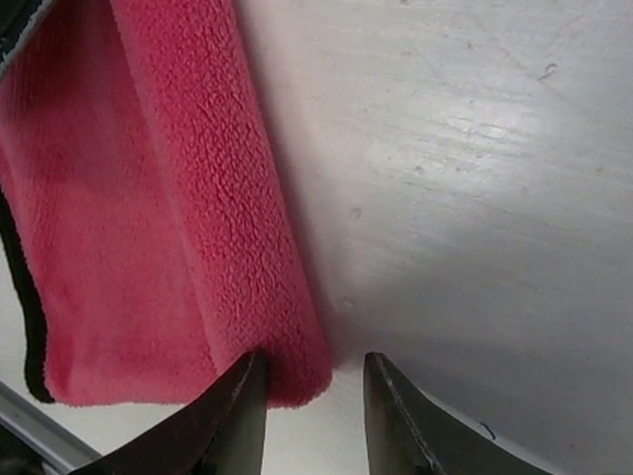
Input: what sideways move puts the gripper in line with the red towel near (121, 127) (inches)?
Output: 2.1in left
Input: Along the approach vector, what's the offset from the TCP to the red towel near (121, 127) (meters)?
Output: approximately 0.055m
